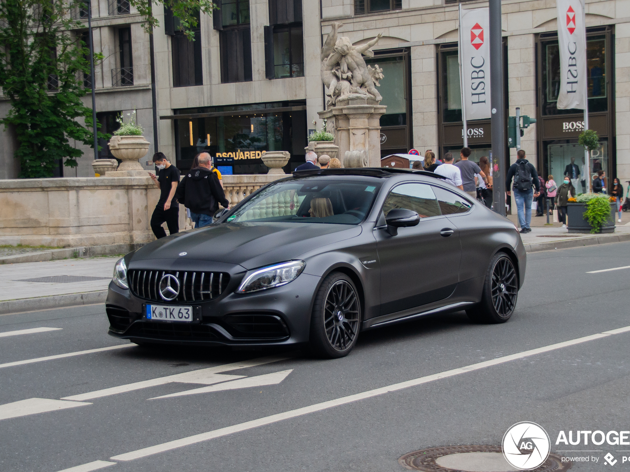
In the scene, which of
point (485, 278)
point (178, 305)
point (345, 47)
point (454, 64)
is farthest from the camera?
point (454, 64)

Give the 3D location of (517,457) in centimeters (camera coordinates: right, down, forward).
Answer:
(100, 109, 410)

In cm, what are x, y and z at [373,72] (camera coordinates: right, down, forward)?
(180, -506, 2582)

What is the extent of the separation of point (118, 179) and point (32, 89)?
2636 cm

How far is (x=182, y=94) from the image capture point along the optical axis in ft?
150

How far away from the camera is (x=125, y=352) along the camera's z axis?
277 inches

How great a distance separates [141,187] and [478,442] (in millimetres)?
13833

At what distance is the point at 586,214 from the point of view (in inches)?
826

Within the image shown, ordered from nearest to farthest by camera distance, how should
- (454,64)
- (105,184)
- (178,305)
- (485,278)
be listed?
(178,305) < (485,278) < (105,184) < (454,64)

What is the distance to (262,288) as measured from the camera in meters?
6.06

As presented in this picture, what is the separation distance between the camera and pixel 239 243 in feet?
21.0

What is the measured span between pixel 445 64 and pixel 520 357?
34.3 m

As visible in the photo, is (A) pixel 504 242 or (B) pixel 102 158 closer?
(A) pixel 504 242

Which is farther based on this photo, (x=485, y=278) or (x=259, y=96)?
(x=259, y=96)

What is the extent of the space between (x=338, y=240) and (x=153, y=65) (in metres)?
41.8

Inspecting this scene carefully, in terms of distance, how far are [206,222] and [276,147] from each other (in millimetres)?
31860

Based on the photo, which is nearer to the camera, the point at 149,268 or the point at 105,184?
the point at 149,268

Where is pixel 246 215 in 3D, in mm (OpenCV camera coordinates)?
(-616, -181, 7536)

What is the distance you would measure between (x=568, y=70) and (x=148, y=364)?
1009 inches

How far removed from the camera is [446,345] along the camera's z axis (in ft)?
23.6

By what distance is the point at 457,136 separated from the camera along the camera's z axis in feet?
129

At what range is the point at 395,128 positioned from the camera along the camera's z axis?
134 ft

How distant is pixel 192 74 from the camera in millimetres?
45655
